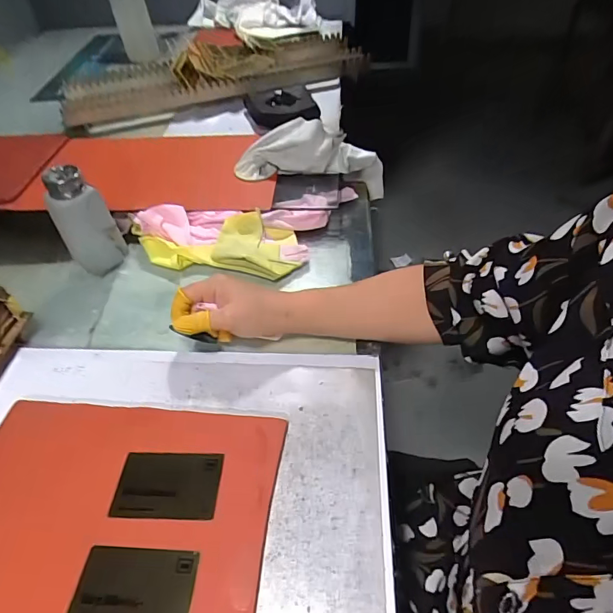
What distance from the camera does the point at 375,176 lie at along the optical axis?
674mm

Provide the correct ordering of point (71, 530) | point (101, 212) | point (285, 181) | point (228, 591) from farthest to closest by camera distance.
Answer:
point (285, 181)
point (101, 212)
point (71, 530)
point (228, 591)

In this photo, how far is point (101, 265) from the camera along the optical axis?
0.55m

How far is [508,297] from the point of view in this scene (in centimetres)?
31.9

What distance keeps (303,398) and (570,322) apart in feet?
0.78

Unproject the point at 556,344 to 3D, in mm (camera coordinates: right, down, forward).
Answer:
(146, 22, 250)

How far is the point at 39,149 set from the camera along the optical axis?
2.680 feet

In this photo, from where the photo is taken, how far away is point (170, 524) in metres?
0.33

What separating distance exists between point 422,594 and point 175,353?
0.34 meters

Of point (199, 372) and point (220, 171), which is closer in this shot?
point (199, 372)

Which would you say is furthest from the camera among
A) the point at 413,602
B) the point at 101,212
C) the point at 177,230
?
the point at 177,230

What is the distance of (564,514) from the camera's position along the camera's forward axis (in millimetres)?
192

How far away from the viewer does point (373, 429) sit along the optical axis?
1.238 feet

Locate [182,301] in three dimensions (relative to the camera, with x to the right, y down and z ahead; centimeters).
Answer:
(-12.3, -0.5, 42.6)

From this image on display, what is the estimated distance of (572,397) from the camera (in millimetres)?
212

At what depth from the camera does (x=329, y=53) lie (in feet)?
2.66

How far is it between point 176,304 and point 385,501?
0.26m

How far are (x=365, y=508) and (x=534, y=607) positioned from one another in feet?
0.54

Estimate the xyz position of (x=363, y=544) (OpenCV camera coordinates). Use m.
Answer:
(0.043, 0.178, 0.318)

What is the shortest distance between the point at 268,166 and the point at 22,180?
57.6cm

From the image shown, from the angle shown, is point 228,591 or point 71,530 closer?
point 228,591

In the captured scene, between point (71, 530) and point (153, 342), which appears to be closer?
point (71, 530)

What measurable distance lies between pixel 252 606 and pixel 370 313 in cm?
26.3
